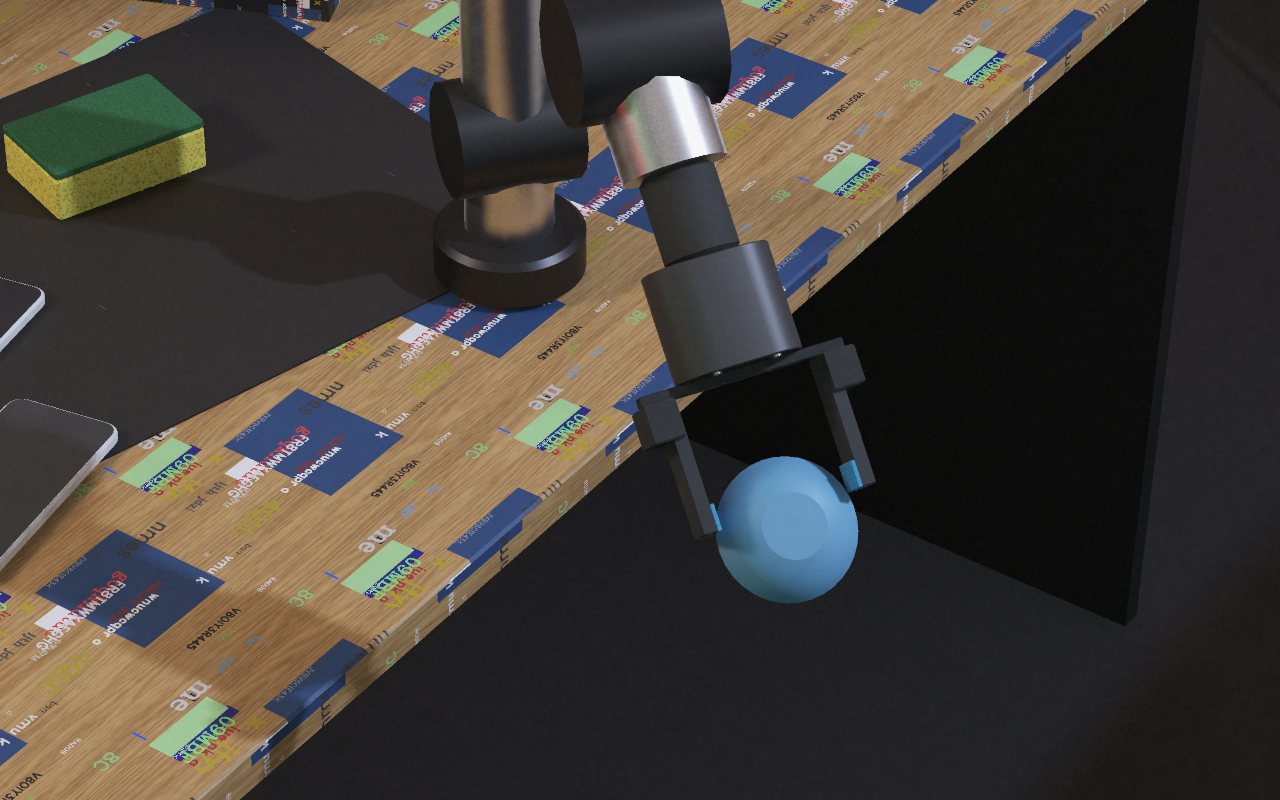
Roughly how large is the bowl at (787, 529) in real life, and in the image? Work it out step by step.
Real span ≈ 7.7 cm
Edge pixels: (787, 456), (787, 602)
Span in pixels = 602 - 456 = 146 px
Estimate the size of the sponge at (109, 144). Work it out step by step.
Real span ≈ 12.7 cm
Edge pixels: (15, 178), (195, 114)
Span in pixels = √((195 - 15)² + (178 - 114)²) = 191 px
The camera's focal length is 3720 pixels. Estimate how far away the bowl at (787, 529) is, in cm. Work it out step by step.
Depth = focal length · real span / span in pixels = 3720 · 7.7 / 146 = 196.2 cm
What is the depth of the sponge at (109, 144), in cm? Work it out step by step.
Depth = focal length · real span / span in pixels = 3720 · 12.7 / 191 = 247.4 cm
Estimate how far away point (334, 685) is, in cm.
209.7
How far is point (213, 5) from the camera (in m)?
2.666
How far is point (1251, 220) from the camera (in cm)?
366.9
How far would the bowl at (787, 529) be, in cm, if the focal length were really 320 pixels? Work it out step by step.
Depth = focal length · real span / span in pixels = 320 · 7.7 / 146 = 16.9 cm
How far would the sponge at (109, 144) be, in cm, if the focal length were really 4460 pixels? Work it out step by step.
Depth = focal length · real span / span in pixels = 4460 · 12.7 / 191 = 296.6 cm
